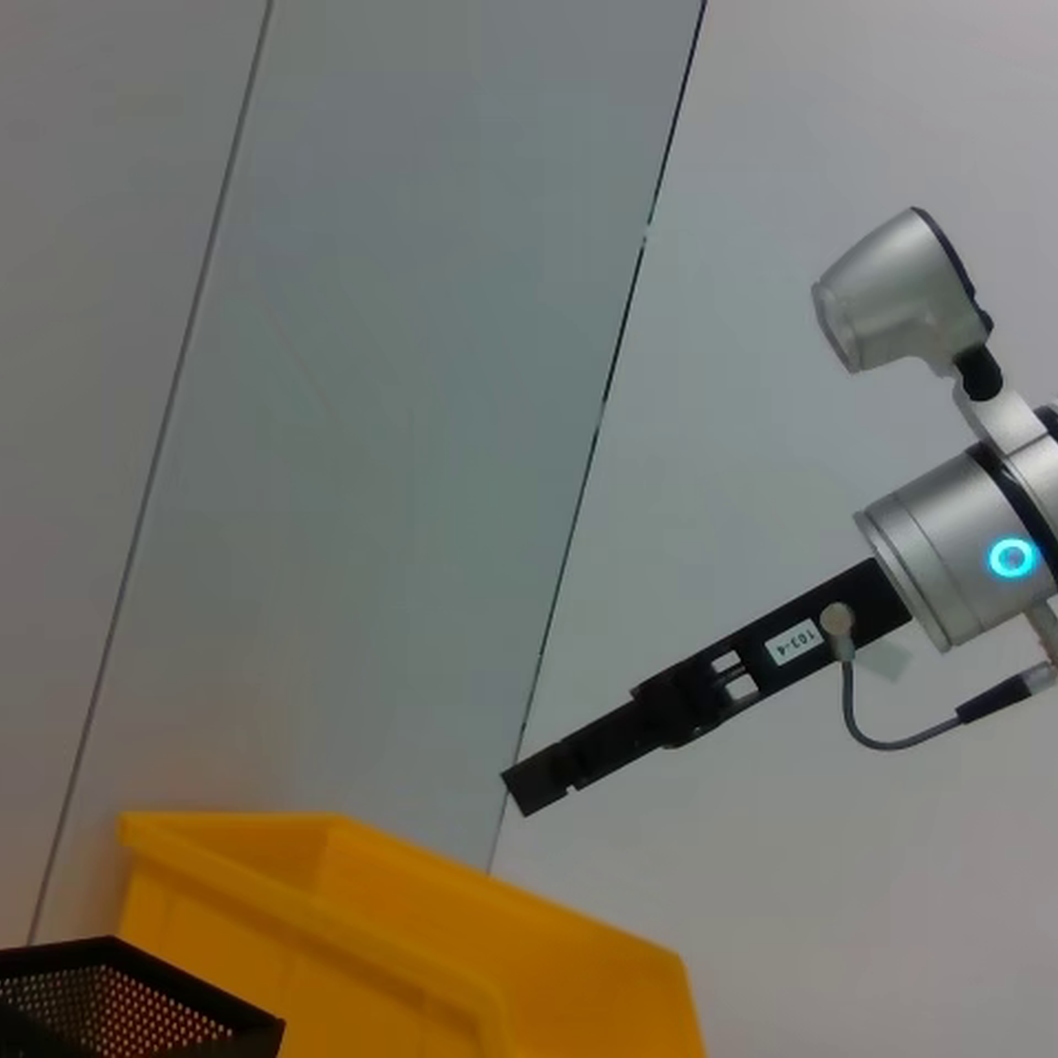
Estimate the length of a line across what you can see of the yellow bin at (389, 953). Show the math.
Real span ≈ 20.2 cm
Edges: (122, 935), (629, 935)
Span in the image = 629 − 122 = 507 px
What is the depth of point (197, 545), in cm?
54.6
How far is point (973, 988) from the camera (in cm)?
70.6
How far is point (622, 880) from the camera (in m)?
0.81
